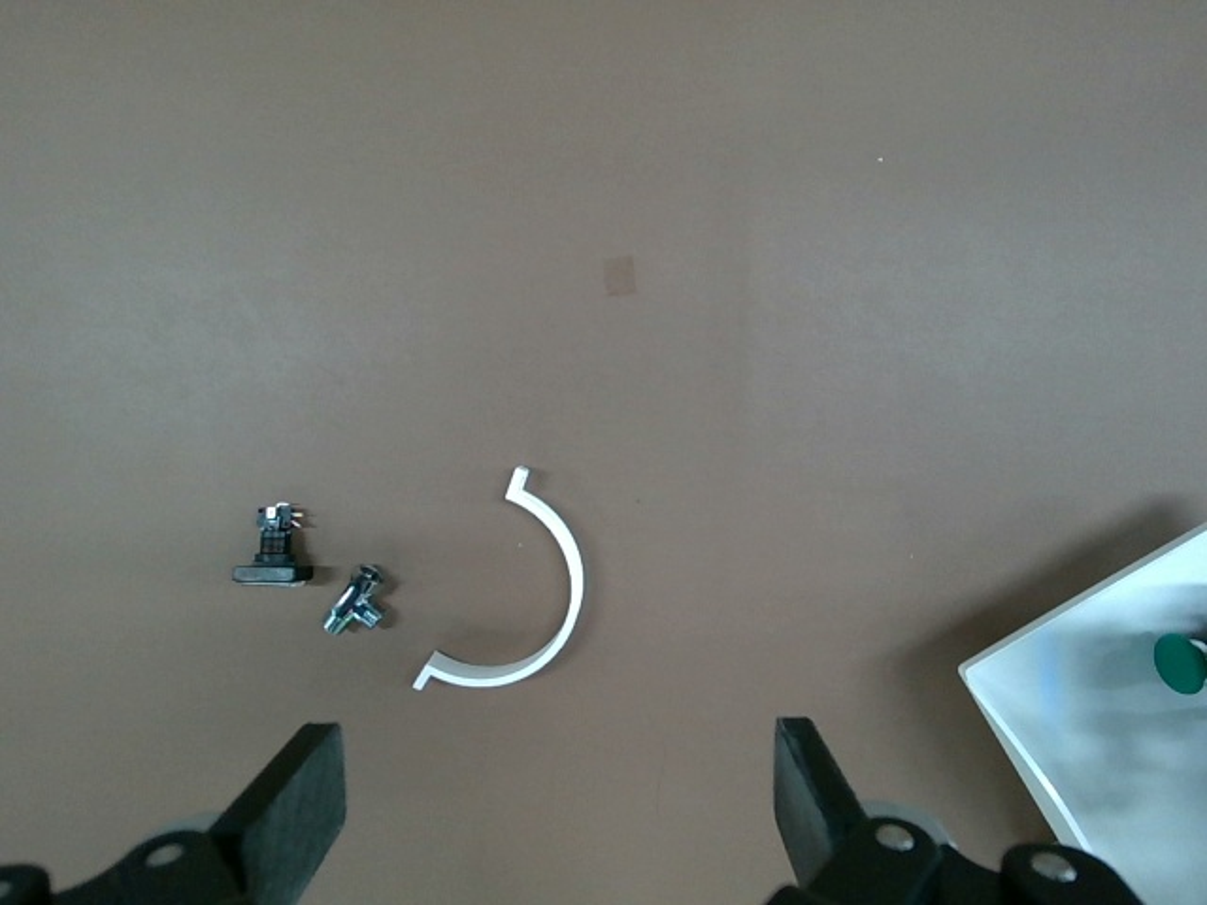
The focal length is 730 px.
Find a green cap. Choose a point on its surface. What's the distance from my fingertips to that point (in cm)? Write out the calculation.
Where the fingertips would meet: pixel (563, 737), depth ≈ 16.4 cm
Green cap: pixel (1179, 660), depth ≈ 49.0 cm
Ahead = object depth - fingertip depth = 49.0 - 16.4 = 32.6 cm
Right of the fingertips ≈ 39.6 cm
Down from the fingertips ≈ 7.3 cm
Straight-line distance = √(ahead² + right² + down²) = √(32.6² + 39.6² + 7.3²) = 51.8 cm
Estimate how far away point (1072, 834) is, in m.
0.468
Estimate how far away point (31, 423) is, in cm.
59.3
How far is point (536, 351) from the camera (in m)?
0.570
